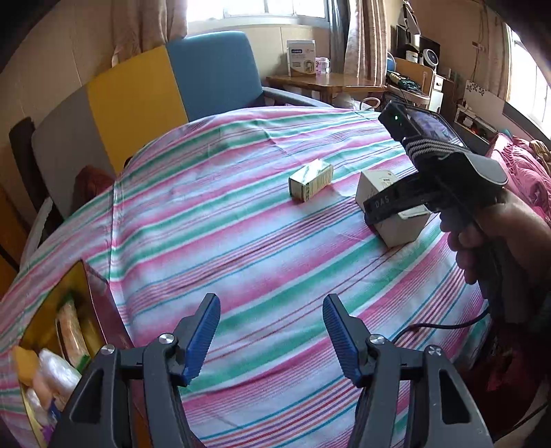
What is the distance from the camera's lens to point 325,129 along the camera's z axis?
0.451 meters

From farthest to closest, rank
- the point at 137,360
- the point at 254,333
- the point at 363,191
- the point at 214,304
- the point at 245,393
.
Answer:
the point at 363,191
the point at 254,333
the point at 245,393
the point at 214,304
the point at 137,360

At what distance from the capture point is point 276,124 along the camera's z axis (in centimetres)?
43.8

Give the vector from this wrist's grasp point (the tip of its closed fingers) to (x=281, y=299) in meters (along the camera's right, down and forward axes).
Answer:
(0.012, 0.024, 0.076)

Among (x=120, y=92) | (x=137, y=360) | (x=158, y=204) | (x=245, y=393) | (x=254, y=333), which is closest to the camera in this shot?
(x=137, y=360)

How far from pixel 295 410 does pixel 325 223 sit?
0.716 feet

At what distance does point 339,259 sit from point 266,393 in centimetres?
16.0

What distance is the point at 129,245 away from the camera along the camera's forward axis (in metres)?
0.270

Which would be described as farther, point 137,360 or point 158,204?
point 158,204

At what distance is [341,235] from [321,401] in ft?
0.621

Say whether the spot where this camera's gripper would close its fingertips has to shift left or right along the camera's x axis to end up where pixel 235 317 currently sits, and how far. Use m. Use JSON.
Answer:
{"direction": "left", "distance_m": 0.034}

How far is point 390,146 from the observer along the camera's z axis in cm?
39.6

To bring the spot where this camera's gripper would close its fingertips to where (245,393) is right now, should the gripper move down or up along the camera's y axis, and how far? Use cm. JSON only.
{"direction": "down", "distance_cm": 9.7}

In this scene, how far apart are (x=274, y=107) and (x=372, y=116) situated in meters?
0.314

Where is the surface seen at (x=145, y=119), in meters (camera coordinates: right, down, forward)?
(-0.507, -0.493, 0.648)

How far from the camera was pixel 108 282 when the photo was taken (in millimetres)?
232

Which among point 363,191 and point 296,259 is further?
point 363,191

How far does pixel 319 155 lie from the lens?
37.3 centimetres

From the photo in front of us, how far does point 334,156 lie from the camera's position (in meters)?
0.368

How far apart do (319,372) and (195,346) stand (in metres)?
0.130

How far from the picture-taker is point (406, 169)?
0.341m

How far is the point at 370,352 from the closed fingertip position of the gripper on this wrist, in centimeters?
7.4

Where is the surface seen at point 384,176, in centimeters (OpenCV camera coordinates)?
(15.4, -8.7, 24.7)

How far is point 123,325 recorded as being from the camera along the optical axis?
0.620 ft

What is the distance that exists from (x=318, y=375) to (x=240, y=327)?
0.086 m

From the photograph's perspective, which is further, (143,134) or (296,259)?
(143,134)

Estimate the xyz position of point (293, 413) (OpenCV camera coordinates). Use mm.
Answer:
(19, 145, 133)
